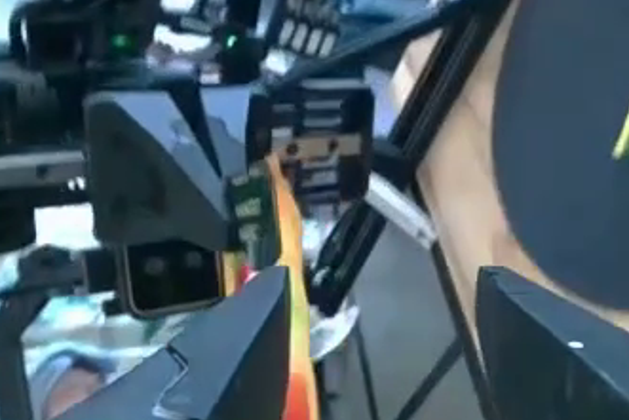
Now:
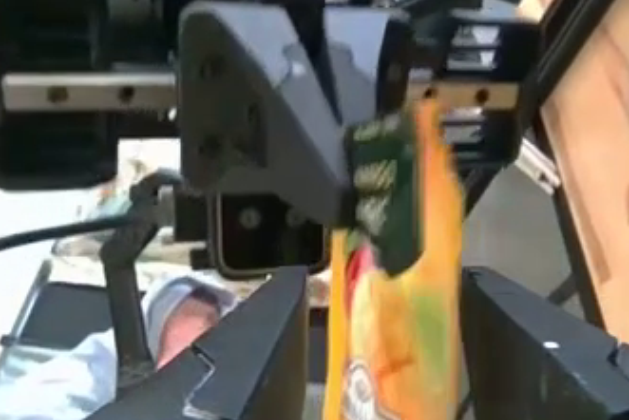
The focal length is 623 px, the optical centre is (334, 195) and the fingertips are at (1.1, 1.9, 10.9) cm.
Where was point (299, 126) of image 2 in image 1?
[189, 181]
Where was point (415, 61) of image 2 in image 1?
[276, 124]
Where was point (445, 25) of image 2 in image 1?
[298, 93]
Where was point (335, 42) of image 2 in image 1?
[211, 115]
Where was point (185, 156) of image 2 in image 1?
[97, 216]
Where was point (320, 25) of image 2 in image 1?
[198, 103]
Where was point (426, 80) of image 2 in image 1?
[287, 138]
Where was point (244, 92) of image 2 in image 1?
[142, 160]
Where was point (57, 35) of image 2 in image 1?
out of view
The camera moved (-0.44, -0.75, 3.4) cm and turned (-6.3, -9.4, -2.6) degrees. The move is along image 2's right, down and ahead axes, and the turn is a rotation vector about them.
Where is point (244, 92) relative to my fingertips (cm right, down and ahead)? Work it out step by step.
In image 1: (142, 160)
Lens distortion: small
Corrected for the turn = (142, 160) rotated by (6.3, 9.4, 2.6) degrees = (251, 87)
Shift in x = 251 − 244 = 7 px, too small to triangulate
Depth ≈ 17.7 cm
Right of the camera = (x − centre x) × depth / focal length = (244 − 334) × 17.7 / 623 = -2.6 cm
Down from the camera = (y − centre y) × depth / focal length = (92 − 195) × 17.7 / 623 = -2.9 cm
Offset = (right, down, depth) − fingertips = (-2.6, -2.9, 17.7) − (1.1, 1.9, 10.9) = (-3.7, -4.8, 6.8) cm
Between the fingers? no
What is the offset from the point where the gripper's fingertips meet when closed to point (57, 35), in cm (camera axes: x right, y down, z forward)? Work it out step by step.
In image 1: out of view, so can't triangulate
Depth ≈ 18.5 cm
Right of the camera = (x − centre x) × depth / focal length = (57 − 334) × 18.5 / 623 = -8.2 cm
Down from the camera = (y − centre y) × depth / focal length = (35 − 195) × 18.5 / 623 = -4.8 cm
Offset = (right, down, depth) − fingertips = (-8.2, -4.8, 18.5) − (1.1, 1.9, 10.9) = (-9.3, -6.7, 7.6) cm
Between the fingers? no
